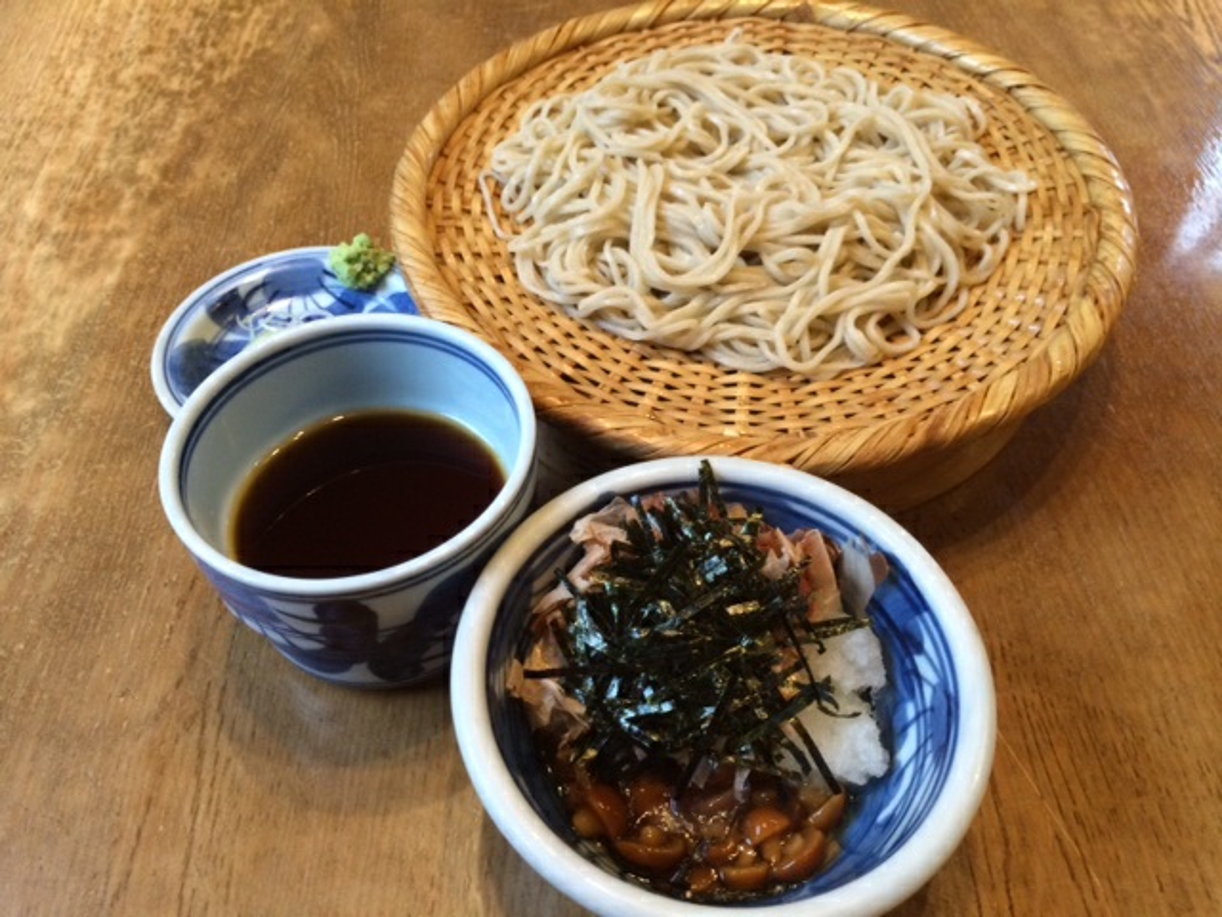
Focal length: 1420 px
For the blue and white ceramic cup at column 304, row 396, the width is 8 centimeters.
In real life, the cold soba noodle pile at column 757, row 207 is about 15 centimeters long.
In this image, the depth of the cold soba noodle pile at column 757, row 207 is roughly 39 centimeters.
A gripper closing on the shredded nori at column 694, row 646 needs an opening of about 5 centimeters.
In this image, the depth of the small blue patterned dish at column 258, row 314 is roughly 41 centimeters.
